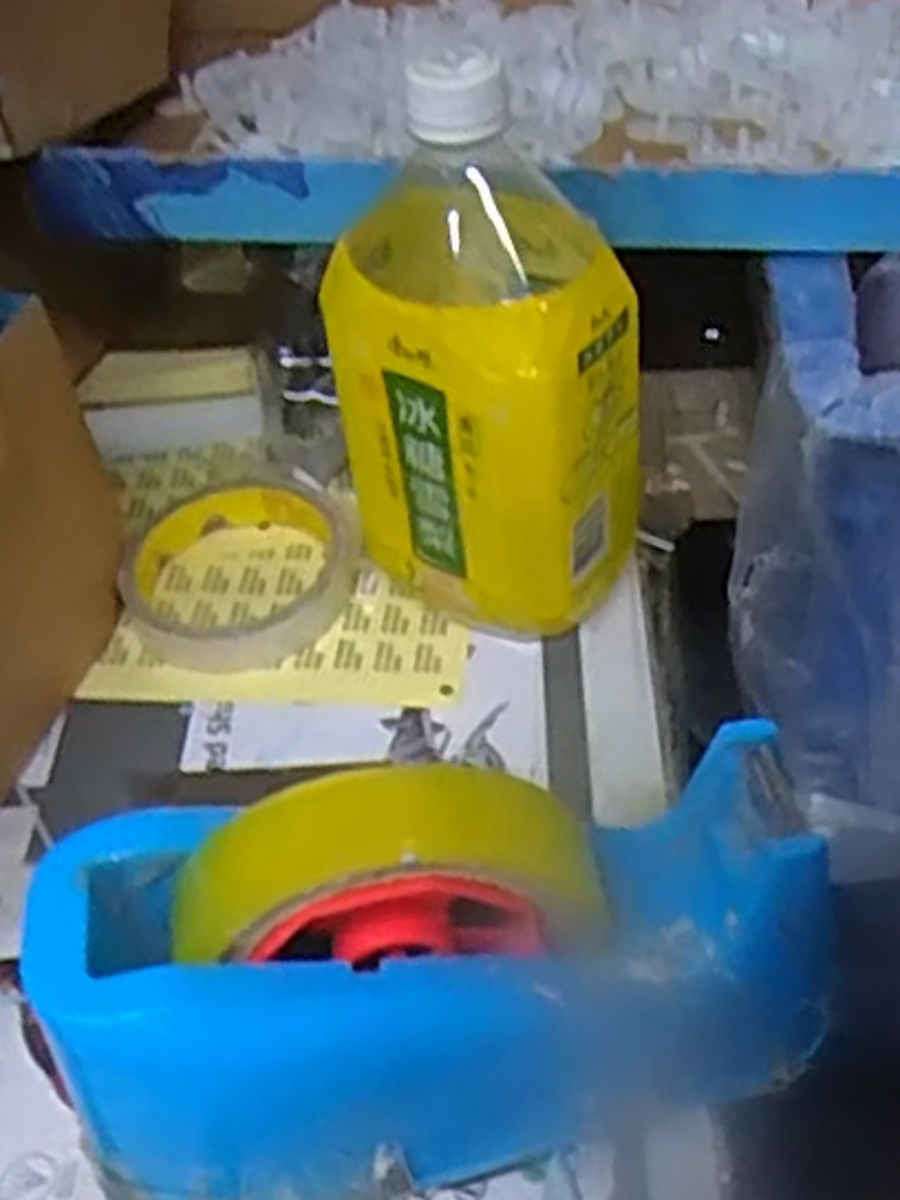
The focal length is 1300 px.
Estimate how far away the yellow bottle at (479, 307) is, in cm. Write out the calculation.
Edge pixels: (438, 54), (535, 635)
Actual size ≈ 20.4 cm
Size in the image = √((535 - 438)² + (635 - 54)²) = 589 px
Distance = focal length × actual size / size in the image = 1300 × 20.4 / 589 = 45.0 cm
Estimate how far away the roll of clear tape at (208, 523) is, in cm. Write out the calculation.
Edge pixels: (121, 574), (357, 574)
Actual size ≈ 9.2 cm
Size in the image = 357 - 121 = 236 px
Distance = focal length × actual size / size in the image = 1300 × 9.2 / 236 = 50.7 cm
